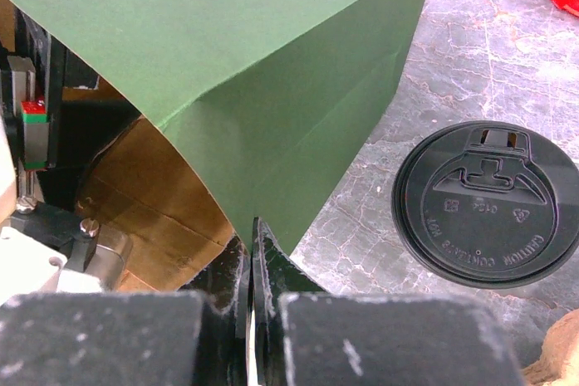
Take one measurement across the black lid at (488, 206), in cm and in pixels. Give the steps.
True size ≈ 8.4 cm
Endpoints: (473, 285), (506, 123)
Size in the image = √((506 - 473)² + (285 - 123)²) = 165 px
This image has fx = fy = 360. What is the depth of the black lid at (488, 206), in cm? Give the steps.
Depth = focal length · true size / size in the image = 360 · 8.4 / 165 = 18.3 cm
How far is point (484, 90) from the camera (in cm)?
29.6
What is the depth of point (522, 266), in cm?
17.1
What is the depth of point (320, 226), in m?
0.324
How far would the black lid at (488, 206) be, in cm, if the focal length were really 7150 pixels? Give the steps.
Depth = focal length · true size / size in the image = 7150 · 8.4 / 165 = 364.0 cm
